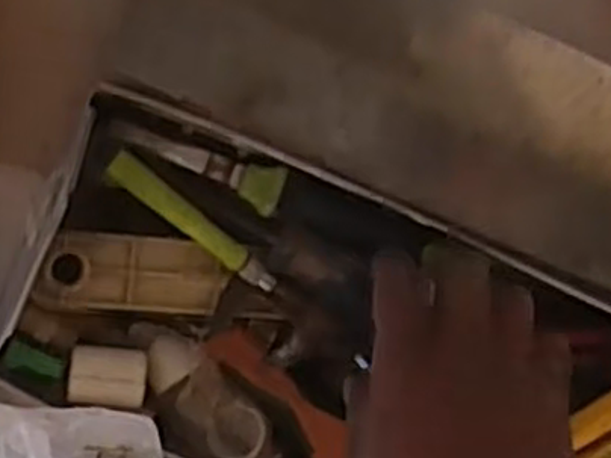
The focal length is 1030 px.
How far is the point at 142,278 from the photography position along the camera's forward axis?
48.9 cm

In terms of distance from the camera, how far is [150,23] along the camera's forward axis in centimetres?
49.5

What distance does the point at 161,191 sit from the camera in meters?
0.475

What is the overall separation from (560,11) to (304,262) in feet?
0.723

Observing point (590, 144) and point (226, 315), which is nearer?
point (226, 315)

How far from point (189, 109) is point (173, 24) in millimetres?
56

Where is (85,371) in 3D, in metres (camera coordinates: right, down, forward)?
(-0.103, 0.066, 0.474)

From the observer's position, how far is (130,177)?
470mm

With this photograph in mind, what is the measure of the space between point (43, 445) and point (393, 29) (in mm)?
272

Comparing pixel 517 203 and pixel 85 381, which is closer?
pixel 85 381

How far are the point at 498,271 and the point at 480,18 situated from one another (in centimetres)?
13.6

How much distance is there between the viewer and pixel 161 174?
475 millimetres

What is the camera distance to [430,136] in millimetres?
551

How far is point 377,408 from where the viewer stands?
16.49 inches

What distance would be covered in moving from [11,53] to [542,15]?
0.292 metres

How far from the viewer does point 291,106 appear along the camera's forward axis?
516mm

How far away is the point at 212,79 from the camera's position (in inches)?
19.82

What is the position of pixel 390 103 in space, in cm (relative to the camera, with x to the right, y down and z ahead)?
(4.5, -6.7, 55.0)

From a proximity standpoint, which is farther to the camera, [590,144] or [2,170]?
[590,144]

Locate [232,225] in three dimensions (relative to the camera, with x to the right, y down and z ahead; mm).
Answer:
(-35, -1, 487)

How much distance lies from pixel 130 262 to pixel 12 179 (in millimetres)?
81
